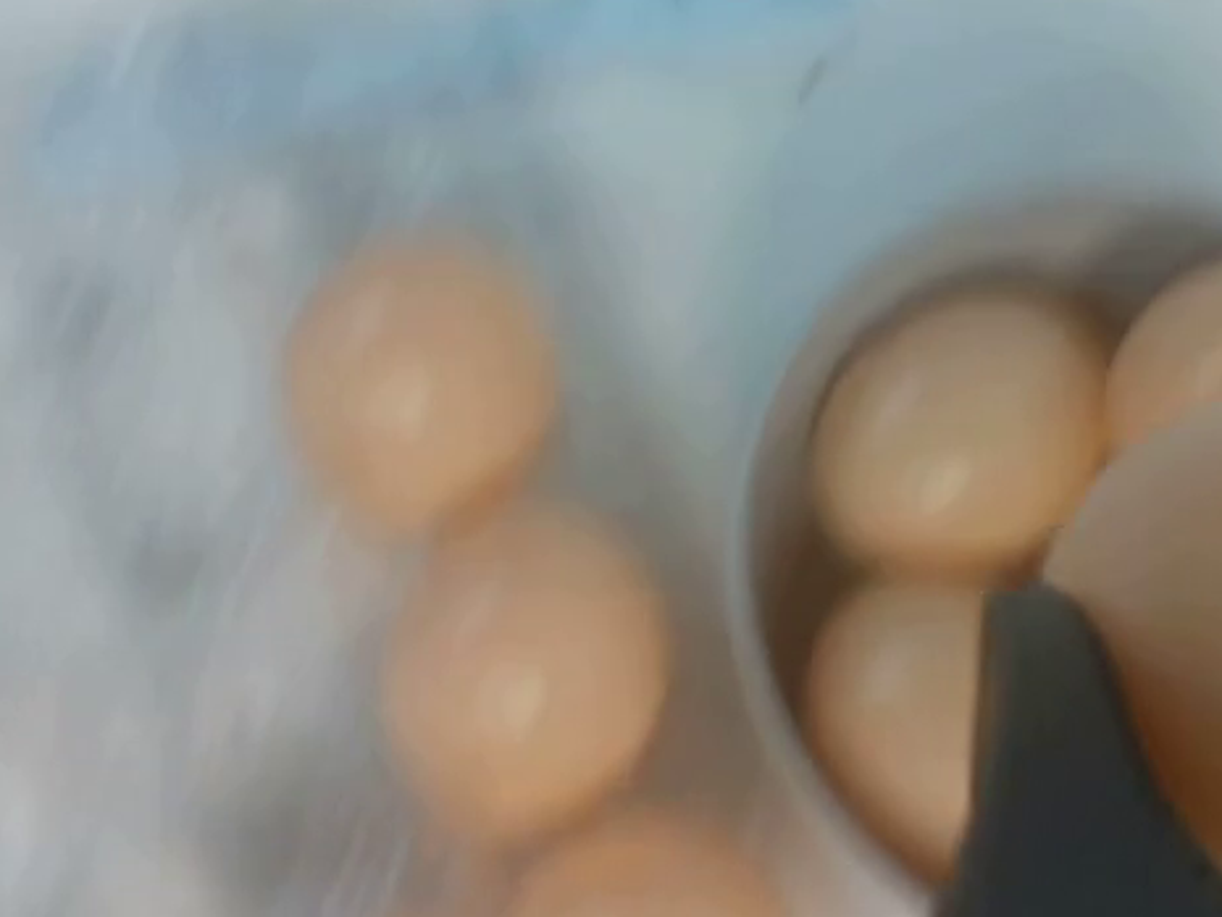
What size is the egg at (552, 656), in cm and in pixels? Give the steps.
Physical size ≈ 4.6 cm
Edge pixels: (393, 743), (661, 598)
Size in pixels = sqrt((661 - 393)^2 + (743 - 598)^2) = 305 px
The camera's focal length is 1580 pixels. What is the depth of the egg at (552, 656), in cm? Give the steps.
Depth = focal length * physical size / size in pixels = 1580 * 4.6 / 305 = 23.8 cm
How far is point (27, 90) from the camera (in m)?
0.30
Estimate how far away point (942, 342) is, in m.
0.26
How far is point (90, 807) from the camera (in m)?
0.26
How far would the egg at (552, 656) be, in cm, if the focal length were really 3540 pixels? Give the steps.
Depth = focal length * physical size / size in pixels = 3540 * 4.6 / 305 = 53.4 cm
